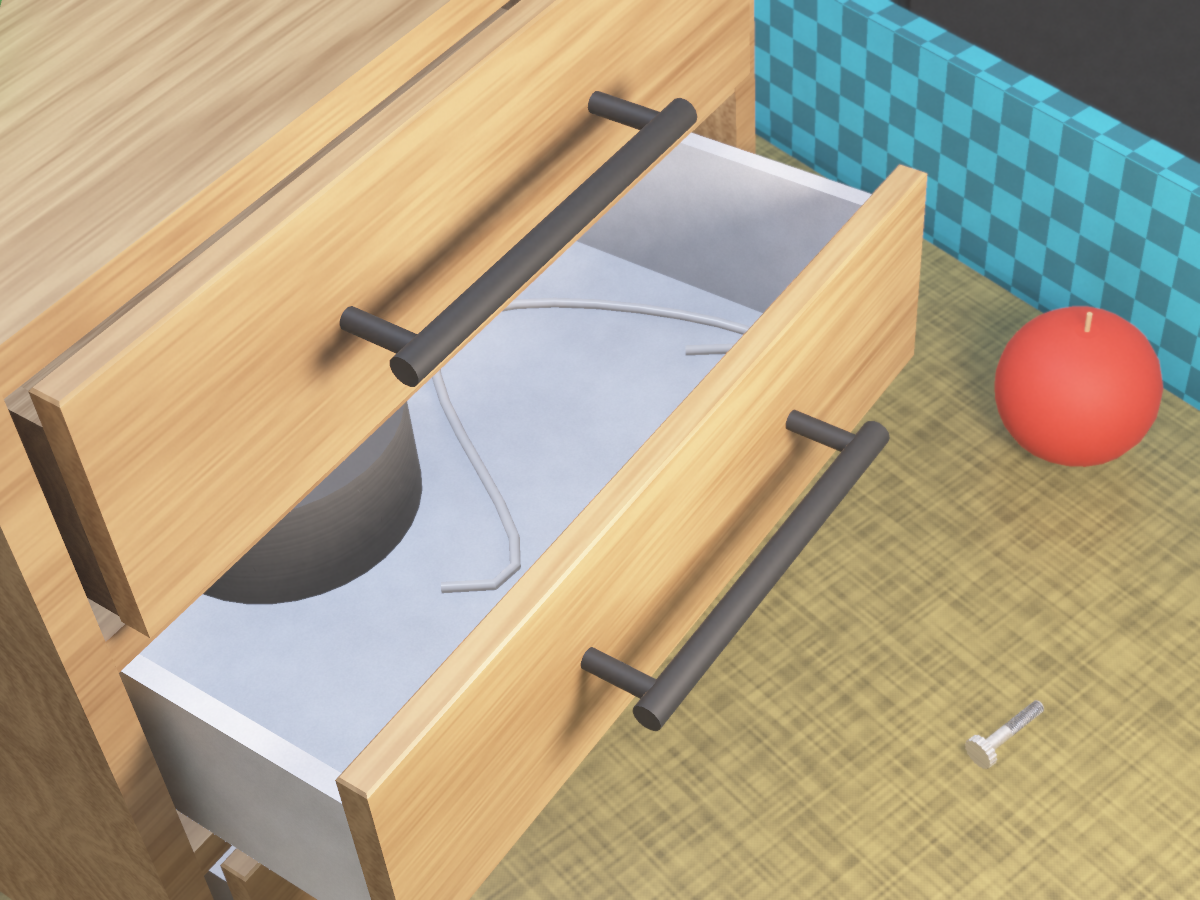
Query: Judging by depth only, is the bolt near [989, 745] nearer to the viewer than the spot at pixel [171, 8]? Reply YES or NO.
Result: NO
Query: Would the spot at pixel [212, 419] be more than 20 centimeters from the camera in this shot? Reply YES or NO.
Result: YES
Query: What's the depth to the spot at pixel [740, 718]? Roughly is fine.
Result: 78 centimeters
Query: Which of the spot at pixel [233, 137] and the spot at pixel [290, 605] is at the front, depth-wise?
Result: the spot at pixel [233, 137]
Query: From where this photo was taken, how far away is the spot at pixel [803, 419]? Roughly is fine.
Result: 65 centimeters
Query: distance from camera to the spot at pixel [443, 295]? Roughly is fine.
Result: 58 centimeters
